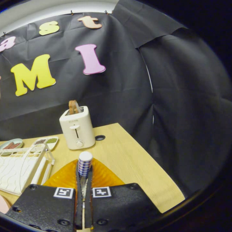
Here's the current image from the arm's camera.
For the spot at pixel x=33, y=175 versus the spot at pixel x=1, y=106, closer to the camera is the spot at pixel x=33, y=175.
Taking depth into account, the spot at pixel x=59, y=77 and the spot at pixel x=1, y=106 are 57 cm apart.
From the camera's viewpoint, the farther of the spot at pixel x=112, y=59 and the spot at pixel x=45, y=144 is the spot at pixel x=112, y=59.
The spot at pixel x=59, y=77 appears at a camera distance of 58 cm.
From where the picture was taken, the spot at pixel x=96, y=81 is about 68 cm away.
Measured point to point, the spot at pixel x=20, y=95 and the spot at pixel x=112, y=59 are 76 cm apart.
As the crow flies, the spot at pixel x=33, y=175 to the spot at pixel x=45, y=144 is 16 cm.
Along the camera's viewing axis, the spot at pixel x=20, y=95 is 49 cm out.
